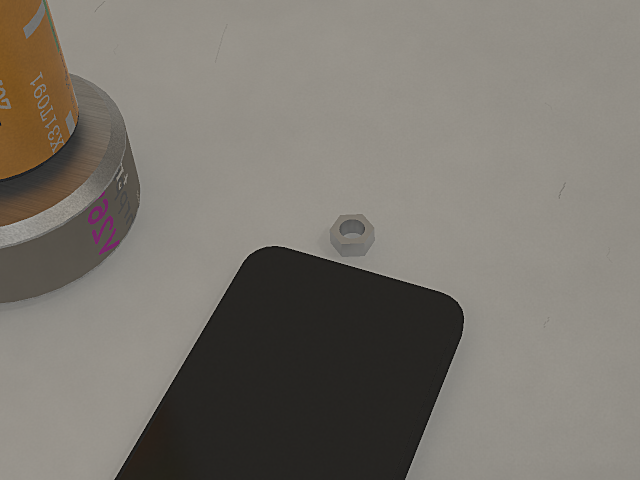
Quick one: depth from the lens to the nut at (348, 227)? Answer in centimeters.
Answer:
That's 34 cm.
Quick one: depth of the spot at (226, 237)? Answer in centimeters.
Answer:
That's 35 cm.
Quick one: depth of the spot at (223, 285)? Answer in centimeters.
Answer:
That's 33 cm.
